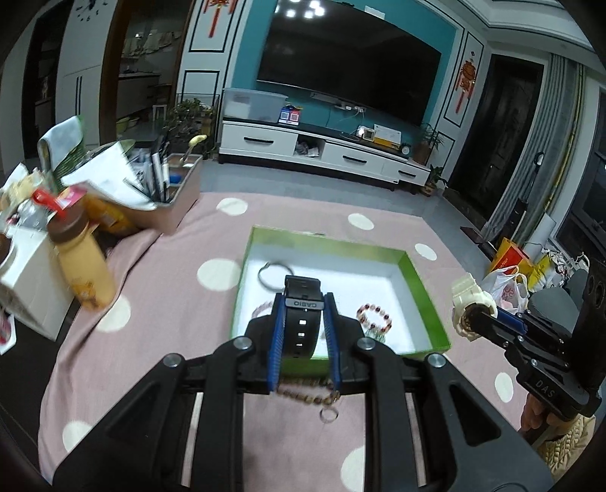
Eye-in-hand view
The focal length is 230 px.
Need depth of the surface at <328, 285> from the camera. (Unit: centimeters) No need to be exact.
around 39 centimeters

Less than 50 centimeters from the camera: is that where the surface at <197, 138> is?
yep

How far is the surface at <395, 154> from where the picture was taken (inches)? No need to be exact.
around 77 inches

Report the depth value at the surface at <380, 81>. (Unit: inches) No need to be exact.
around 67 inches

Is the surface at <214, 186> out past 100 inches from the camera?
nope

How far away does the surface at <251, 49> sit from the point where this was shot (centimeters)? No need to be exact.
around 143 centimeters

